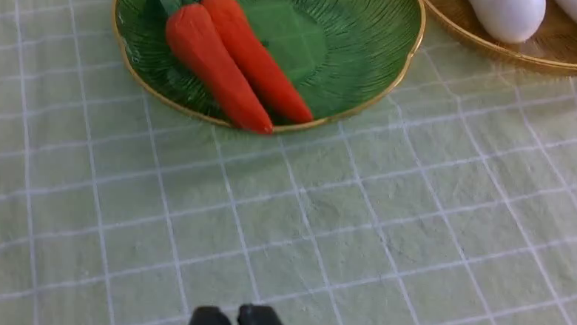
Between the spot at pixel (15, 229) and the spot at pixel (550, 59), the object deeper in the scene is the spot at pixel (550, 59).
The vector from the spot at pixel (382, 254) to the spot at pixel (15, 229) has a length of 25.5 cm.
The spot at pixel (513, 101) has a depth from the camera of 55.4 cm.
